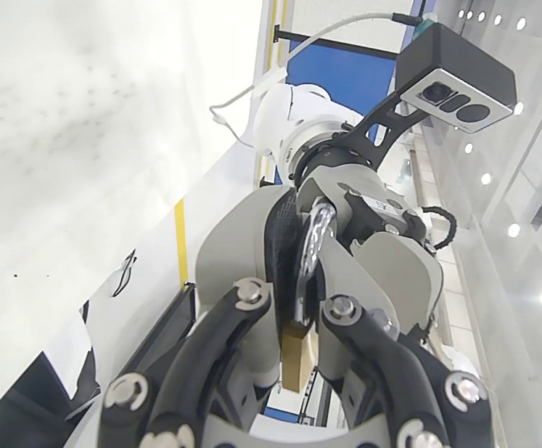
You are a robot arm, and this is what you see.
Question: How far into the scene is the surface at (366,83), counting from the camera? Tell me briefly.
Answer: Somewhere near 2784 millimetres.

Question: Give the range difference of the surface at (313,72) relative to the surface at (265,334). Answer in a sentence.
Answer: The gap is 2770 millimetres.

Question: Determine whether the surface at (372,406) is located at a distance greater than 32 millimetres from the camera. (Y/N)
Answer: Y

